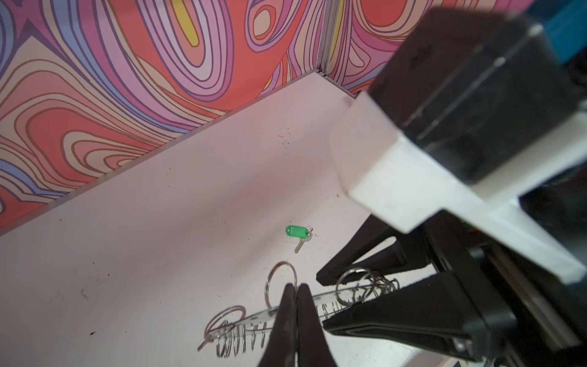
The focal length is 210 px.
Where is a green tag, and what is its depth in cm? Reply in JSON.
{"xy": [294, 231], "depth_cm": 44.5}
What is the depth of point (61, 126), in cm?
40.0
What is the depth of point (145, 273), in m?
0.384
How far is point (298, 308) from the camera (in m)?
0.077
